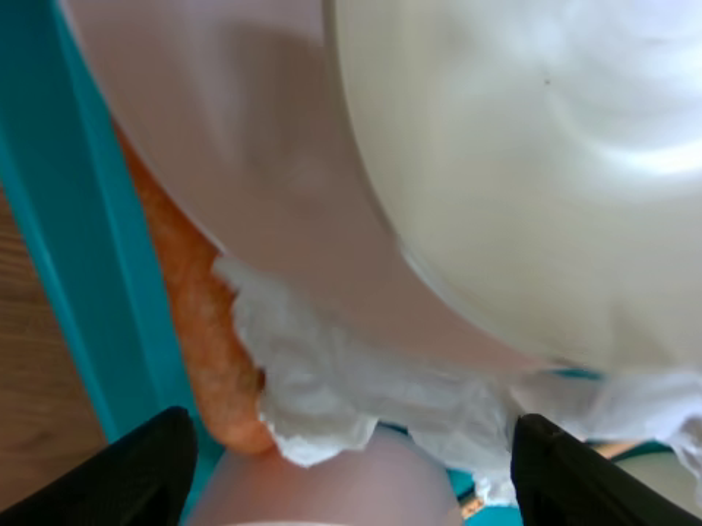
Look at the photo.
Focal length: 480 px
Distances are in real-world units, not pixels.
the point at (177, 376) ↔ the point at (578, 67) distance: 159 mm
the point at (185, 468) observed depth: 91 mm
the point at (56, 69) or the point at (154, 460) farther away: the point at (56, 69)
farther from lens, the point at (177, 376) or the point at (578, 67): the point at (177, 376)
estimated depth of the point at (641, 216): 106 mm
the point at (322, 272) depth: 117 mm
